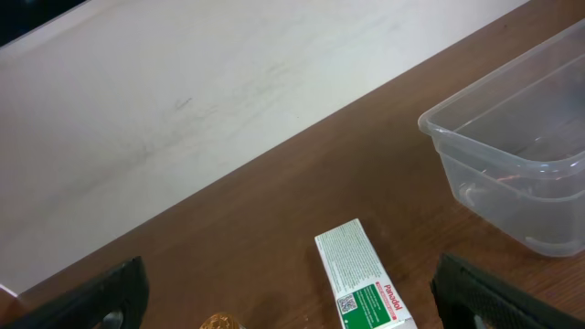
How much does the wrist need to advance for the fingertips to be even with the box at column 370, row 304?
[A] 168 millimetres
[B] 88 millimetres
B
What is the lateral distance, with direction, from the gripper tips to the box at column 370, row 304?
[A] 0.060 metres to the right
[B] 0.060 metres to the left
A
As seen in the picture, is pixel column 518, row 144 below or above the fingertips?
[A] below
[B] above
B
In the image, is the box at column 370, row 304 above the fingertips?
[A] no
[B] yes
A
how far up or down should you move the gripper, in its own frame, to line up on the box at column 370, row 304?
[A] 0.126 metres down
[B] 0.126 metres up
A
